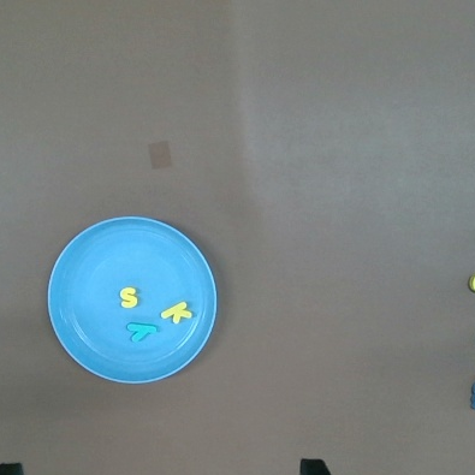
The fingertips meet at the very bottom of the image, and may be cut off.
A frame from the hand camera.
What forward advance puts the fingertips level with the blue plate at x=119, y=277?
About 15.8 in.
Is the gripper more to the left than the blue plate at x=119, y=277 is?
No.
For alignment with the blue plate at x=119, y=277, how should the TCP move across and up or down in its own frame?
Left: 3.1 in and up: 1.9 in.
